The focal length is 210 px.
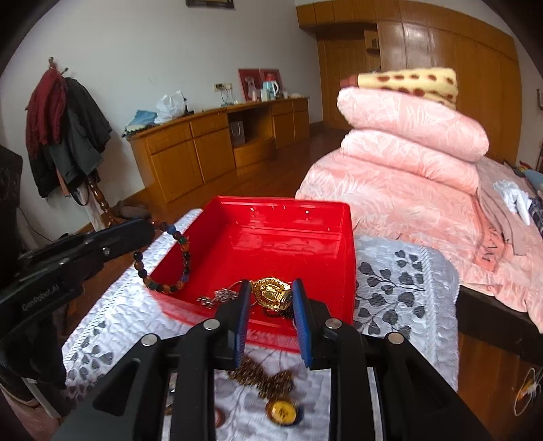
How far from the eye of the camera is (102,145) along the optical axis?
111.7 cm

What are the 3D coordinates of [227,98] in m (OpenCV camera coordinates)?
(-0.499, -1.496, 1.976)

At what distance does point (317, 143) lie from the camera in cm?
263.0

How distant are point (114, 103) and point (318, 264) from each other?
1966mm

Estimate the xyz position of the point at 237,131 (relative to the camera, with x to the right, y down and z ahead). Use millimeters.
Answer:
(-321, -949, 1812)

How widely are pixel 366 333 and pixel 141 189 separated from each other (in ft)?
6.672

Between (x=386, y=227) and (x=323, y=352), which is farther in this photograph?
(x=386, y=227)

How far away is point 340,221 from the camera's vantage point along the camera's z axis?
34.7cm

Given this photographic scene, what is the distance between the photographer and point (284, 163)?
204.7 centimetres

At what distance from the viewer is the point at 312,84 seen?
3029mm

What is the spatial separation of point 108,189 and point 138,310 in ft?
5.656

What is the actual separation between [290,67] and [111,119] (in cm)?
264.7

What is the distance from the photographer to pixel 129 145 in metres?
1.410

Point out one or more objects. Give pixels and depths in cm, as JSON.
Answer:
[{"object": "red box", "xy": [288, 233], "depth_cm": 38.1}, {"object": "gold pendant", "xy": [272, 293], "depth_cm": 12.0}]

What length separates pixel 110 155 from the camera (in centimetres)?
129.5

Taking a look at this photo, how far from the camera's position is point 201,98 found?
1767mm

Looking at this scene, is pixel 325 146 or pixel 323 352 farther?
pixel 325 146

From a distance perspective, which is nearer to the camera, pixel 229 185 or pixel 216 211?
pixel 216 211
